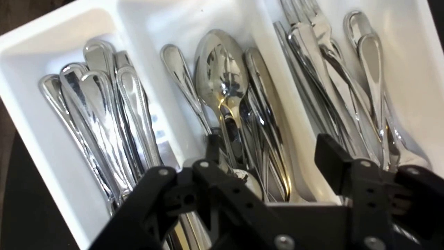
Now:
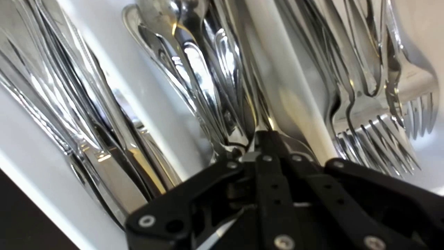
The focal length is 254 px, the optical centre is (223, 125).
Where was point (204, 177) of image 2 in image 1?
on the gripper
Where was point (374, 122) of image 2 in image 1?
hidden
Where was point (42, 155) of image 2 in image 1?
[90, 199]
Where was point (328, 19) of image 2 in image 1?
[339, 110]
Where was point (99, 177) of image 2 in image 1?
hidden
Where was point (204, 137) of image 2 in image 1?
hidden
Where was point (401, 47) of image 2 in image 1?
[399, 137]
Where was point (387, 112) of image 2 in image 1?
hidden
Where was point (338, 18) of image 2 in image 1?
[347, 109]
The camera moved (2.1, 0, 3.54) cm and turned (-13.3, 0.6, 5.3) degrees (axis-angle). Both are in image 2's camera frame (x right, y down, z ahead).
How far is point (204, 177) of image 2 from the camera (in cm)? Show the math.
Same point in image 1: it moves with the camera, so can't triangulate
Depth by eye ≈ 11.1 cm
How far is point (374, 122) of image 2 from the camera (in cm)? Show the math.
Same point in image 1: hidden, so can't triangulate
Depth by eye ≈ 18.7 cm
